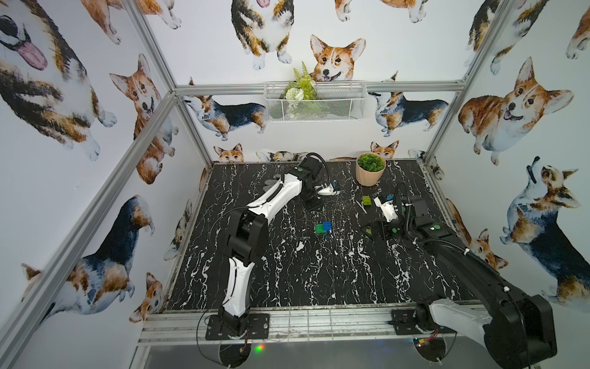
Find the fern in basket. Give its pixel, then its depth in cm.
(301, 94), 83.4 cm
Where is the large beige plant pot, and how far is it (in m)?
(370, 166), 1.067 m
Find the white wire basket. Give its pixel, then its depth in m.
(335, 100), 0.860 m
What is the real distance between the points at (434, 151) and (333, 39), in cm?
76.7
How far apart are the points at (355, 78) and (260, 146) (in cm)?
57.6
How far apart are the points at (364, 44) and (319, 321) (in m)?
0.995
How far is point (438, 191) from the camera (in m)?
1.169
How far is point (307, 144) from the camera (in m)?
1.218
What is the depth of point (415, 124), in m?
1.118
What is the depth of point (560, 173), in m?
0.624
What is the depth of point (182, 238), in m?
1.014
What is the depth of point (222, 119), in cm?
108.0
